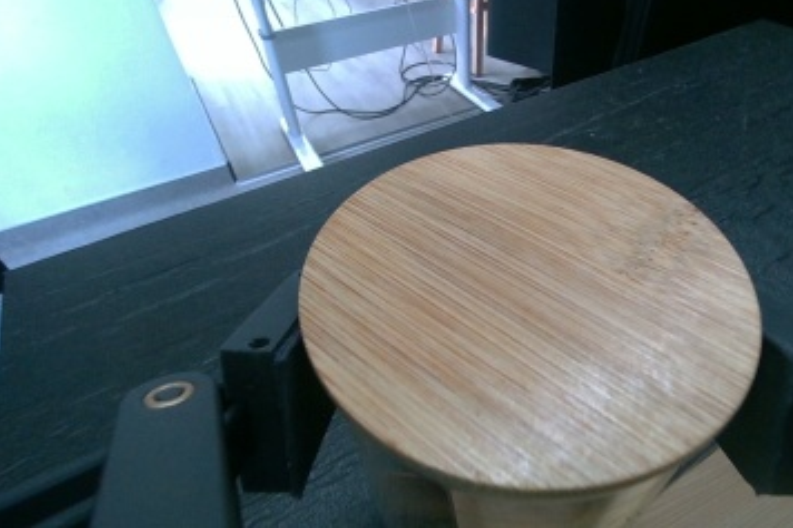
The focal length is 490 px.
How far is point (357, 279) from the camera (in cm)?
6.4
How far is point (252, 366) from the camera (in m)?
0.067
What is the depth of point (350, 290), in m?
0.062
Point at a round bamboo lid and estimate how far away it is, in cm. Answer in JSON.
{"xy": [531, 310], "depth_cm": 6.0}
